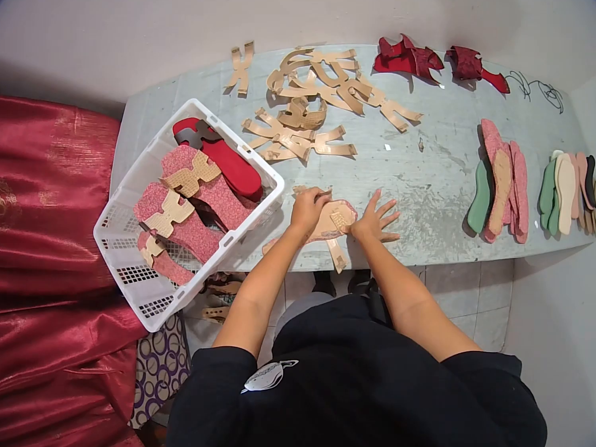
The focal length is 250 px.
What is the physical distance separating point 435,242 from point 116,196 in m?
0.836

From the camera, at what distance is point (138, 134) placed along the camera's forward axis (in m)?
0.711

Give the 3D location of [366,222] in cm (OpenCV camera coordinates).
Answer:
(14.5, -0.2, 50.4)

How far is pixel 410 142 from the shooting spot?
22.86 inches

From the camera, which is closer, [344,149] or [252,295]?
[252,295]

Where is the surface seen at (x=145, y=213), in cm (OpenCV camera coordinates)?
(-28.9, -2.0, 40.1)

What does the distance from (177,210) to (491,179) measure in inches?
30.73

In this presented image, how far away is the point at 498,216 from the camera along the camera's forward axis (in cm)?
47.6

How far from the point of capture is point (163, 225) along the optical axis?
0.425m

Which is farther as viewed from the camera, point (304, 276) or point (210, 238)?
point (304, 276)

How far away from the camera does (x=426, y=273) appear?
4.009 feet

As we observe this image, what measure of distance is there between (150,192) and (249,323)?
0.962 feet

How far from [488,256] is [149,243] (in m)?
0.955

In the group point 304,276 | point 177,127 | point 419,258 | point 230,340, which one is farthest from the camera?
point 304,276

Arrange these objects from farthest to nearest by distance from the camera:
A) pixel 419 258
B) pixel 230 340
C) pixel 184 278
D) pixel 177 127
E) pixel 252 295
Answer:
pixel 184 278, pixel 419 258, pixel 177 127, pixel 252 295, pixel 230 340

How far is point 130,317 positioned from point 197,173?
2.616ft

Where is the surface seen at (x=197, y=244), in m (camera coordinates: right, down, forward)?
(-0.220, 0.045, 0.503)

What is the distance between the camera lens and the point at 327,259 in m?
0.587

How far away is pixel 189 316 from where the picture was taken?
1.423 m

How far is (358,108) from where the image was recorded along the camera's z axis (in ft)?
1.945

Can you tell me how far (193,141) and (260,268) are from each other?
307 mm

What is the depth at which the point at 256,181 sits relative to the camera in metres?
0.495

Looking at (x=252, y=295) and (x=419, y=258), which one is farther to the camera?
(x=419, y=258)
